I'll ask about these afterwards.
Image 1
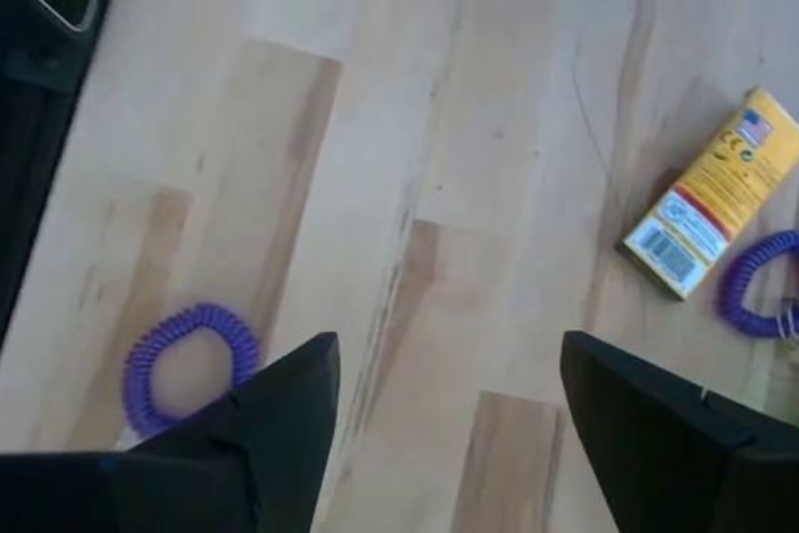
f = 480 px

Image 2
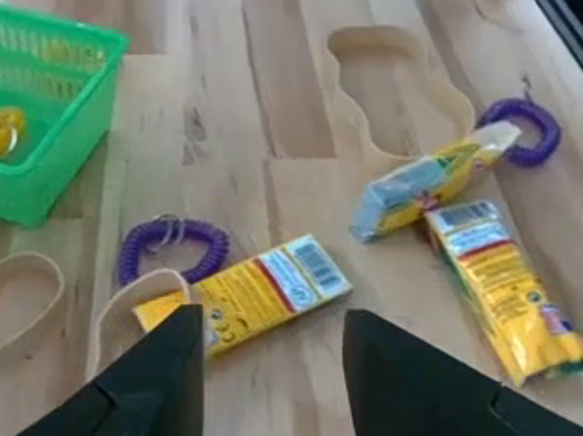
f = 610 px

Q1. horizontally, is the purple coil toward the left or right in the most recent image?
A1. left

